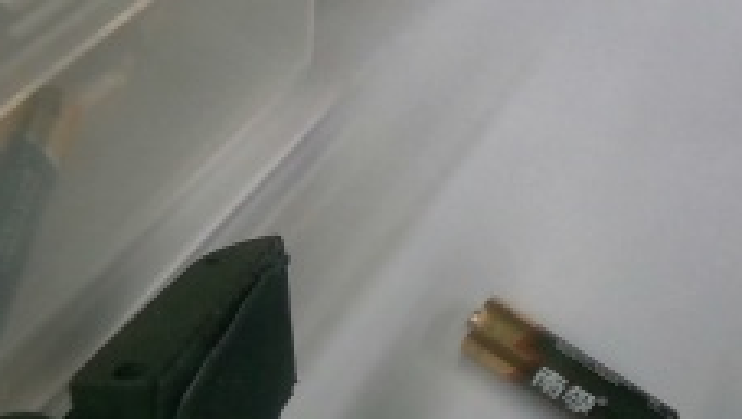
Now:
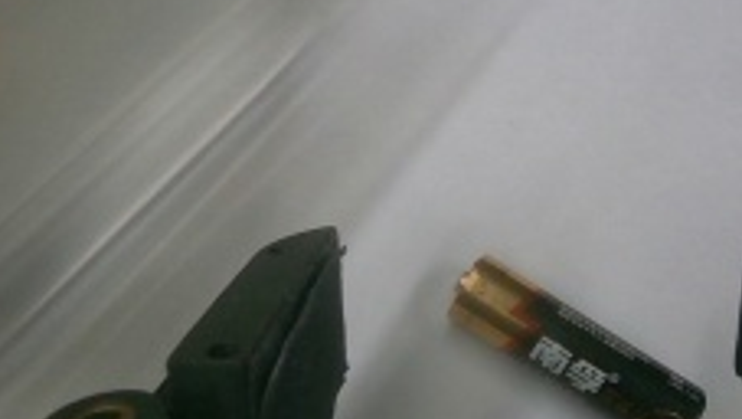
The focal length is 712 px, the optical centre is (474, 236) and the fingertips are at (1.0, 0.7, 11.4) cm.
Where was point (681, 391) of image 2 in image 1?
[658, 412]
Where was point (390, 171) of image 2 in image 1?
[407, 221]
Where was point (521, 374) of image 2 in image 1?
[524, 399]
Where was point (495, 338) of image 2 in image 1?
[501, 368]
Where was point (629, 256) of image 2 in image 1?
[614, 296]
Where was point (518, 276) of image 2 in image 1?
[520, 314]
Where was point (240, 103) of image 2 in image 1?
[276, 160]
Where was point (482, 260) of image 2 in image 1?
[490, 300]
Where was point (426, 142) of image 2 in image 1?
[438, 195]
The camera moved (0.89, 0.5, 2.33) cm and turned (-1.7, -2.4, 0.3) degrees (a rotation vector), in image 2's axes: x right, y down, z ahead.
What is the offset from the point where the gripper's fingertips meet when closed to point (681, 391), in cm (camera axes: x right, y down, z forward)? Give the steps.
Same point in image 1: (658, 412)
Lens distortion: small
Without the rotation = (658, 412) rotated by (1.7, 2.4, -0.3) degrees = (690, 391)
Disparity in x = 690 − 681 = 9 px, too small to triangulate
Depth by eye ≈ 13.0 cm
Right of the camera = (x − centre x) × depth / focal length = (681 − 474) × 13.0 / 712 = 3.8 cm
Down from the camera = (y − centre y) × depth / focal length = (391 − 236) × 13.0 / 712 = 2.8 cm
Offset = (right, down, depth) − fingertips = (3.8, 2.8, 13.0) − (1.0, 0.7, 11.4) = (2.8, 2.1, 1.6) cm
Between the fingers? no
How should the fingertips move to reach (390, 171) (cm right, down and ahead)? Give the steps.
Same point in image 1: (407, 221)
Lens distortion: small
Without the rotation = (407, 221) rotated by (1.7, 2.4, -0.3) degrees = (437, 200)
Disparity in x = 437 − 390 = 47 px
Pixels from centre = 437 − 474 = -37 px
Depth = (focal length × move right − pixels from centre × move ahead) / disparity = (712 × 0.89 − (-37) × 2.33) / 47 = (633.68 − (-86.21)) / 47 = 719.89 / 47 = 15.3 cm
Right of the camera = (x − centre x) × depth / focal length = (390 − 474) × 15.3 / 712 = -1.8 cm
Down from the camera = (y − centre y) × depth / focal length = (171 − 236) × 15.3 / 712 = -1.4 cm
Offset = (right, down, depth) − fingertips = (-1.8, -1.4, 15.3) − (1.0, 0.7, 11.4) = (-2.8, -2.1, 3.9) cm
Between the fingers? no
